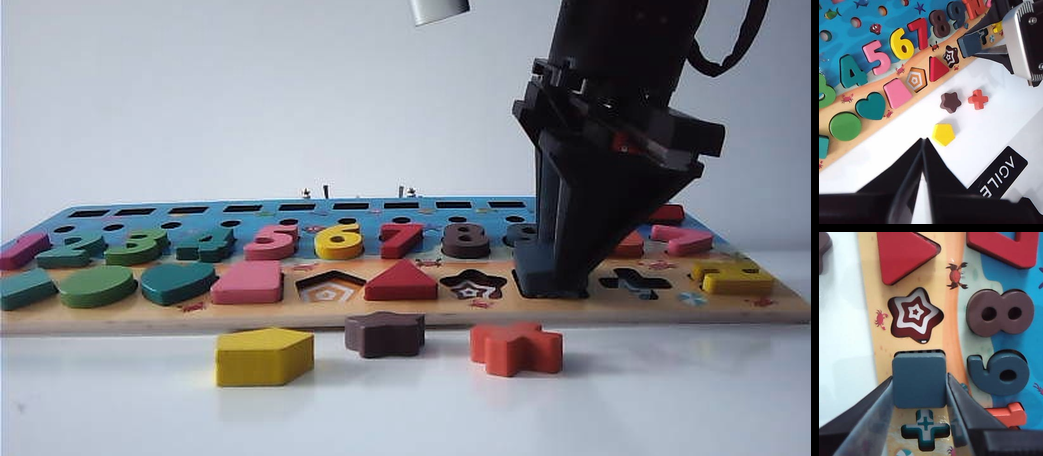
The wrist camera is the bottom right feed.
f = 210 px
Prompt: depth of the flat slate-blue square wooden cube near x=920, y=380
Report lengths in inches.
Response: 5.0 inches

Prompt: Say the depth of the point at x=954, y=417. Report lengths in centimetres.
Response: 10.7 centimetres

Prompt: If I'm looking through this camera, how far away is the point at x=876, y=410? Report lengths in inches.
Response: 4.1 inches

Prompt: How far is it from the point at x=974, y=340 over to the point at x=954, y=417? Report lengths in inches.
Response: 2.0 inches

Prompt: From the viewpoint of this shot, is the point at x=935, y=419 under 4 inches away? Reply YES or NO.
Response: NO

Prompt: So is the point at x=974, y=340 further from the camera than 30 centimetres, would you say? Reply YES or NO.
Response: NO

